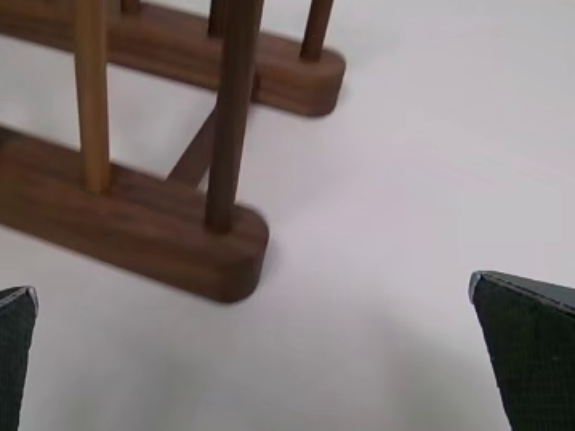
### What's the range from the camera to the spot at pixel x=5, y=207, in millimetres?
It's roughly 168 mm from the lens.

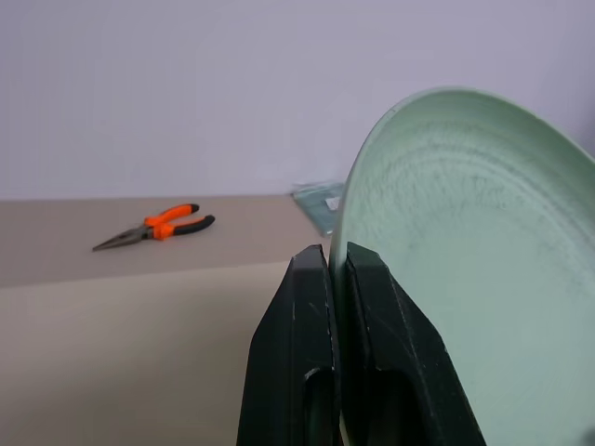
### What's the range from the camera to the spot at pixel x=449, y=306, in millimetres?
It's roughly 135 mm from the lens.

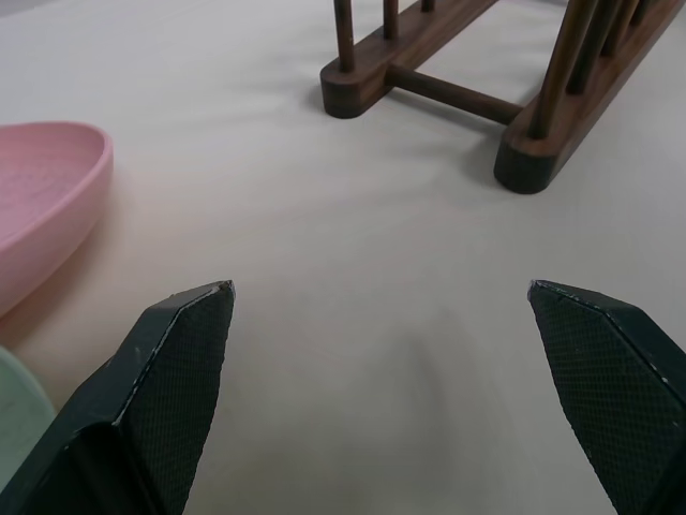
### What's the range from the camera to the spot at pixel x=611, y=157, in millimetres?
It's roughly 173 mm from the lens.

